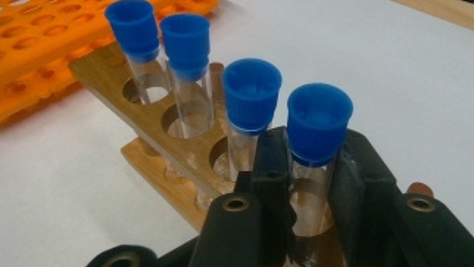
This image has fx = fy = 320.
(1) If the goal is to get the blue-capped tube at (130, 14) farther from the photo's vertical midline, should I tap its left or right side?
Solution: Right
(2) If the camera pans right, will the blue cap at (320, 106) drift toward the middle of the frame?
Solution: Yes
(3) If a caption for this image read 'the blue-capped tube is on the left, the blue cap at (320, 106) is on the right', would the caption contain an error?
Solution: No
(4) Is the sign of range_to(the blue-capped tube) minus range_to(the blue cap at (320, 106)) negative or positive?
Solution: Positive
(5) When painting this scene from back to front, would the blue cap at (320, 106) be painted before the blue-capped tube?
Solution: No
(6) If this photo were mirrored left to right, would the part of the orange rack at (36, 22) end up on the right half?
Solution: Yes
